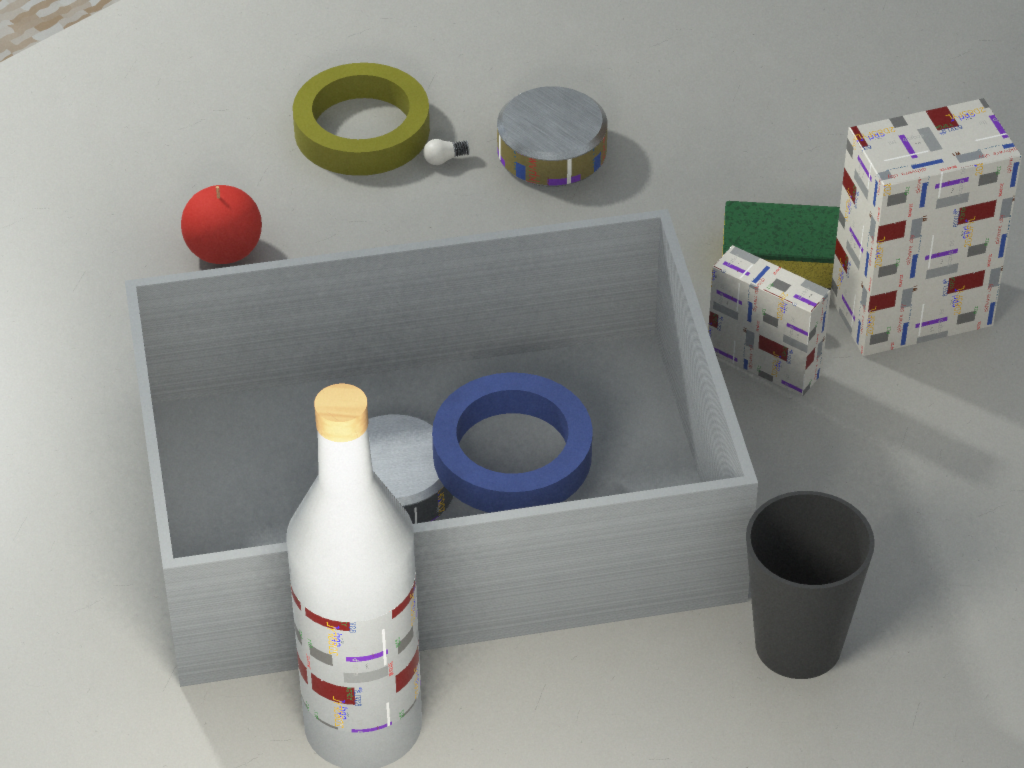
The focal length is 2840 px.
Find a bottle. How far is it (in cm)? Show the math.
Pixel: (354, 598)
Opposite edges: (290, 579), (415, 573)
Apparent size = sqrt((415 - 290)^2 + (579 - 573)^2) = 125 px
Real size ≈ 7.5 cm
Distance from the camera = focal length * real size / apparent size = 2840 * 7.5 / 125 = 170.4 cm
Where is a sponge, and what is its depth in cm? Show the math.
Pixel: (785, 236)
Opposite edges: (723, 235), (835, 247)
Apparent size = sqrt((835 - 723)^2 + (247 - 235)^2) = 113 px
Real size ≈ 8.3 cm
Distance from the camera = focal length * real size / apparent size = 2840 * 8.3 / 113 = 208.6 cm
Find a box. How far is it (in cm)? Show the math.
Pixel: (768, 320)
Opposite edges: (711, 295), (824, 347)
Apparent size = sqrt((824 - 711)^2 + (347 - 295)^2) = 124 px
Real size ≈ 8.8 cm
Distance from the camera = focal length * real size / apparent size = 2840 * 8.8 / 124 = 201.5 cm
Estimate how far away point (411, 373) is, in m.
2.038
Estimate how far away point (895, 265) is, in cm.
199.2
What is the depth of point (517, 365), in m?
2.043
